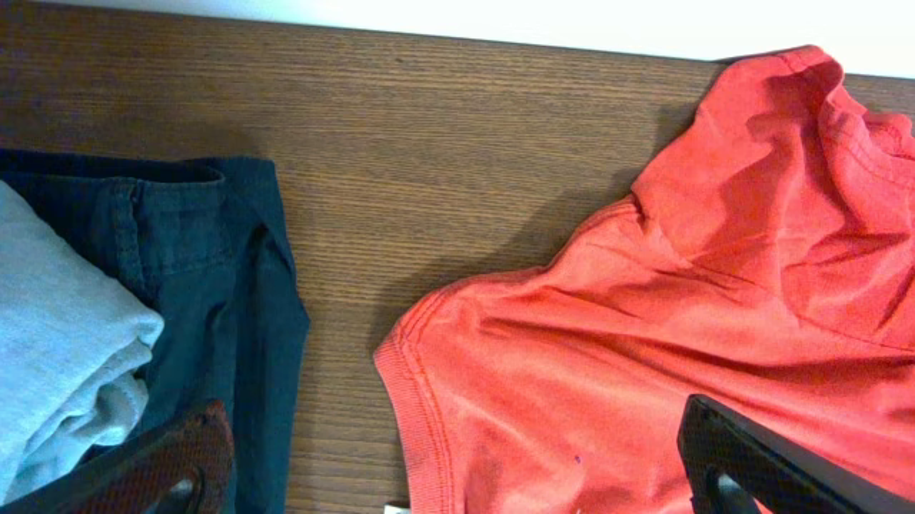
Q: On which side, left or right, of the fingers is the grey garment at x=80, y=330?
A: Left
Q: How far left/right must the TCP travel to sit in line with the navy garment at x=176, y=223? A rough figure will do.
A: Left by 11 centimetres
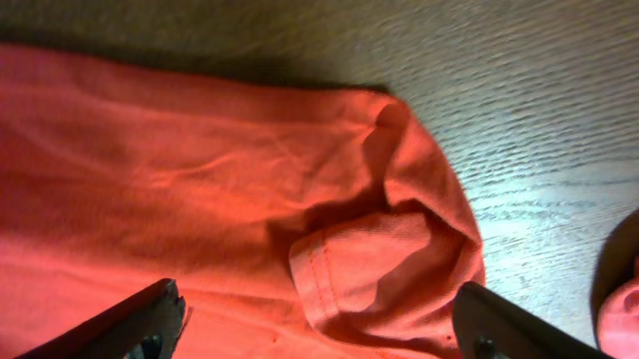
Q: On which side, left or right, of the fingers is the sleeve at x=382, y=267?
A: Right
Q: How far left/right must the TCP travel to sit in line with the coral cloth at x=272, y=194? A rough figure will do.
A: Left by 2 centimetres
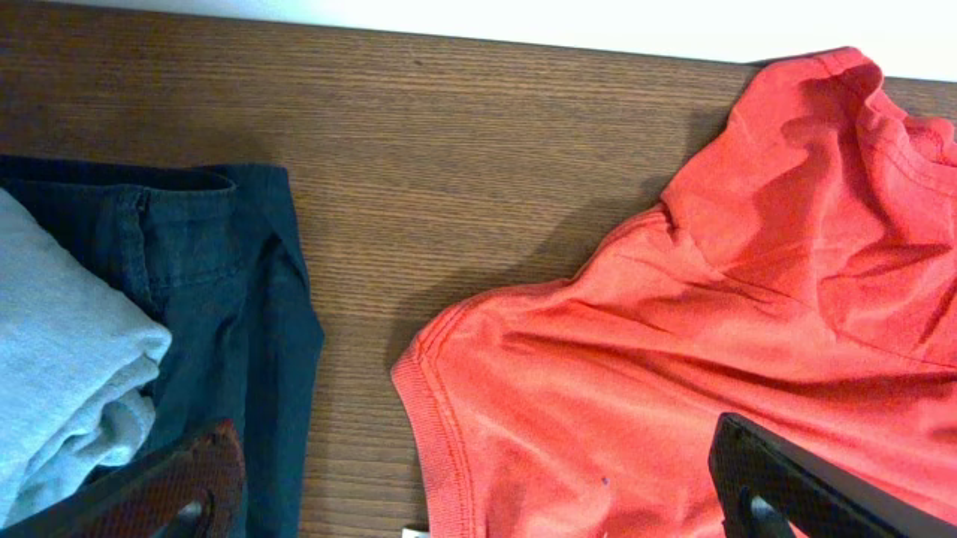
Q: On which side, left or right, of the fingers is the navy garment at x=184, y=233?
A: Left
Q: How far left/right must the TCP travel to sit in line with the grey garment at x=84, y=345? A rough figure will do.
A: Left by 13 centimetres
